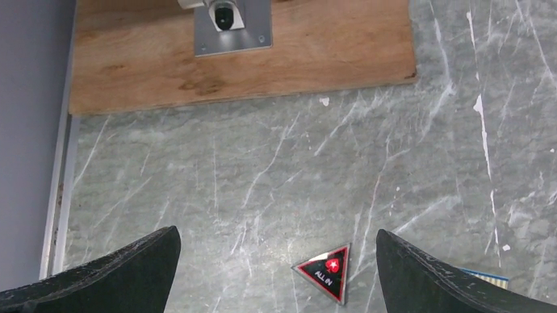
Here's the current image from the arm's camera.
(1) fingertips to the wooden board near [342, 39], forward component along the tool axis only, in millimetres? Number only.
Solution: 336
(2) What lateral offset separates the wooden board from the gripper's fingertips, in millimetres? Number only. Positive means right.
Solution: 67
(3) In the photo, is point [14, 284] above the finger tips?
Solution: no
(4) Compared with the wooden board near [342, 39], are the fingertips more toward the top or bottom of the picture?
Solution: bottom
